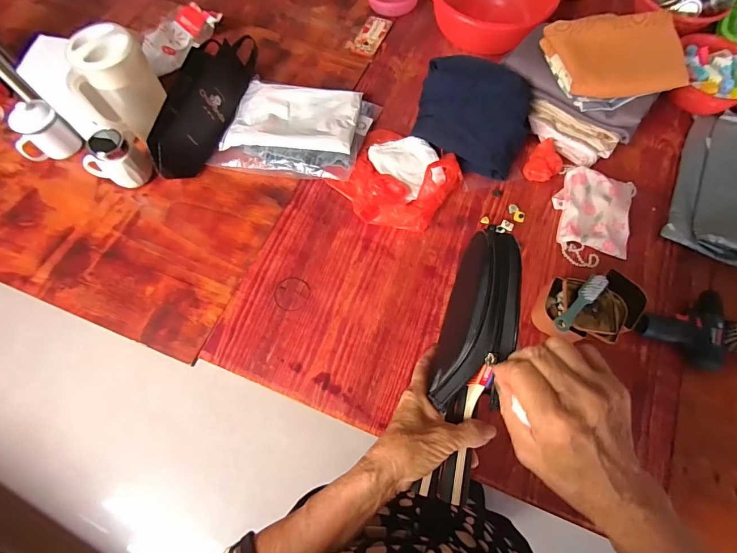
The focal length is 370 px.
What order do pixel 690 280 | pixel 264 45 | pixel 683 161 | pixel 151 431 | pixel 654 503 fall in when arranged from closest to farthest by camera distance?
1. pixel 654 503
2. pixel 690 280
3. pixel 683 161
4. pixel 264 45
5. pixel 151 431

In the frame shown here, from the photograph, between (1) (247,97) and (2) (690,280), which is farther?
(1) (247,97)

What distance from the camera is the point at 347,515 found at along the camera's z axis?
29.4 centimetres

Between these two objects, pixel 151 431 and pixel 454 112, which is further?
pixel 151 431

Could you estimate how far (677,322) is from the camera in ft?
2.375

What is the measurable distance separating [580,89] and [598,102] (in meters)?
0.077

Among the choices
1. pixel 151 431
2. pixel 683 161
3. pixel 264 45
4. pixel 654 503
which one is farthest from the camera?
pixel 151 431

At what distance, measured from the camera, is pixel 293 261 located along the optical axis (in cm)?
81.7

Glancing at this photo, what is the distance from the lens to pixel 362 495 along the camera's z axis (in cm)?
29.2

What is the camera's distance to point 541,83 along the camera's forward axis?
845mm

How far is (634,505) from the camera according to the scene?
0.692ft

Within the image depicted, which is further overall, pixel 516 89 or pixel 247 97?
pixel 247 97

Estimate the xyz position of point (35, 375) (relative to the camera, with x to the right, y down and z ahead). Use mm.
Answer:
(-1157, 346, 1323)

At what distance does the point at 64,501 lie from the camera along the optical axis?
1.230 metres

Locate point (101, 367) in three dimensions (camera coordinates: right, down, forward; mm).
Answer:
(-925, 317, 1310)

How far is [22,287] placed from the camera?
81.7 centimetres

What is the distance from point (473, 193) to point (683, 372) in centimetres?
57.2

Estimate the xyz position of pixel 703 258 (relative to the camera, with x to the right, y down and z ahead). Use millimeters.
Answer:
(747, -39, 799)

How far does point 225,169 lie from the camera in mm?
903

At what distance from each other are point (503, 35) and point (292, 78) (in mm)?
587

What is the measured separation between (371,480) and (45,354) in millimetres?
1525

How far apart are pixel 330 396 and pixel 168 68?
38.62 inches

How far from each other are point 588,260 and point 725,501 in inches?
19.45
